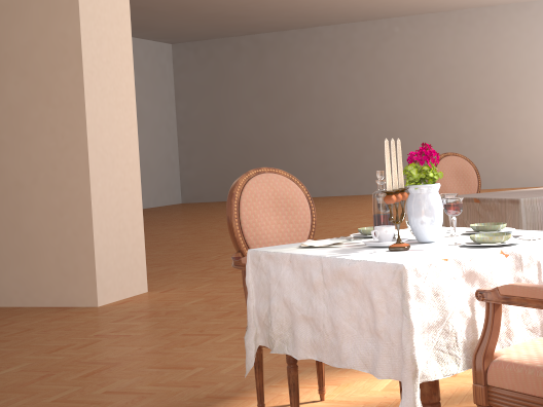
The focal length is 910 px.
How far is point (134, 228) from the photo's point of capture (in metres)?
7.00

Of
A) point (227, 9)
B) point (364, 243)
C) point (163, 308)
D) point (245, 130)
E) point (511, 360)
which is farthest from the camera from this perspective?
point (245, 130)

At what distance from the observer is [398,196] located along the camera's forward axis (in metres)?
2.58

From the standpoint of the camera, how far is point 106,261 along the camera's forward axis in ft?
21.8

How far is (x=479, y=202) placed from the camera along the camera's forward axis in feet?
16.3

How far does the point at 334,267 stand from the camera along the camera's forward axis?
2.53 metres

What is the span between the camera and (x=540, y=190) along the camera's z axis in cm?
525

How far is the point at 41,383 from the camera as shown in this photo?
4289 mm

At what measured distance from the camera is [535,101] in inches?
760

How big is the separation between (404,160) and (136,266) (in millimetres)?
14260

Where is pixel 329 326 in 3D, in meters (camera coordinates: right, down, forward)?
(0.16, 0.34, 2.58)

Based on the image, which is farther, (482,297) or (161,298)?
(161,298)

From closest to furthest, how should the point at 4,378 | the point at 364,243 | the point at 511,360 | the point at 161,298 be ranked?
the point at 511,360, the point at 364,243, the point at 4,378, the point at 161,298

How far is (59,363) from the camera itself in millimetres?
4716

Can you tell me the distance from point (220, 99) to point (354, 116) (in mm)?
3497

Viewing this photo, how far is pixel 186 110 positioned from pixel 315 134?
137 inches

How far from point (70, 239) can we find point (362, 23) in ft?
50.0

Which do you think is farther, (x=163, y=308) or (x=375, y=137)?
(x=375, y=137)

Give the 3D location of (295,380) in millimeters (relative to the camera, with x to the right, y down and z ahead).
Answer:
(82, 589, 3076)

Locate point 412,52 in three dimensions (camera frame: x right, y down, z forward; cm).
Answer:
(319, -340, 2033)

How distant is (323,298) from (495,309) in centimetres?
54

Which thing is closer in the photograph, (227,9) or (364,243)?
(364,243)

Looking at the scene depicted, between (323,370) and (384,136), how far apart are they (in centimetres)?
1744
